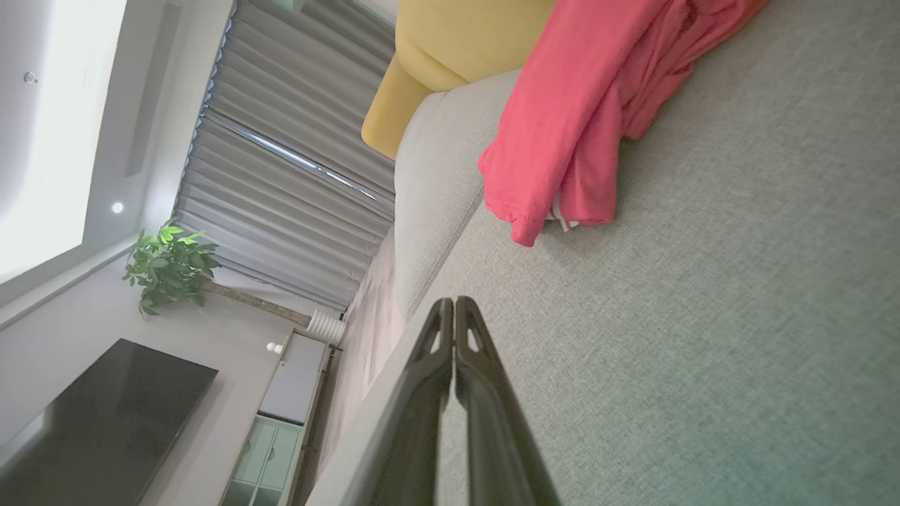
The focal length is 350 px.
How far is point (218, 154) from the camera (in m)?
3.347
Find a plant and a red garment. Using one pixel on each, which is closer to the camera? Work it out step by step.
Plant: at (170, 266), depth ~ 283.8 cm
Red garment: at (616, 51), depth ~ 17.6 cm
Comparison: 17.6 < 283.8
Closer to the camera: red garment
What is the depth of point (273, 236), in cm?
378.7
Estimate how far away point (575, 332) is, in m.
0.187
